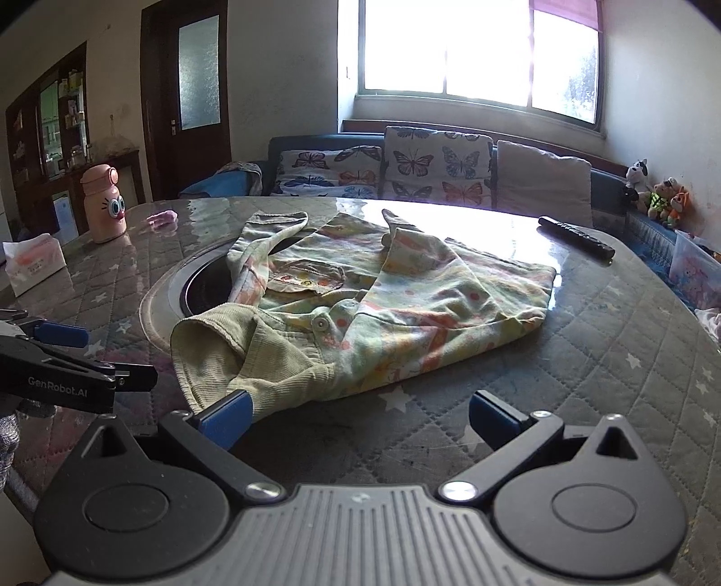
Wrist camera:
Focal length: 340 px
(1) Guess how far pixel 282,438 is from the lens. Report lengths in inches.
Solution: 7.8 inches or so.
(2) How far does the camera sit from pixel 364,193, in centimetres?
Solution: I'd say 173.4 centimetres.
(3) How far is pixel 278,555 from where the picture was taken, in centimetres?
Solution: Close to 4.0 centimetres.
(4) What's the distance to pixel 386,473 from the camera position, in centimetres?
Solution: Roughly 18.1 centimetres from the viewpoint.
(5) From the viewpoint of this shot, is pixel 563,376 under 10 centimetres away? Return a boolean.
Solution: false
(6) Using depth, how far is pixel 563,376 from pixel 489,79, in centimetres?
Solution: About 282.1 centimetres, straight-line.
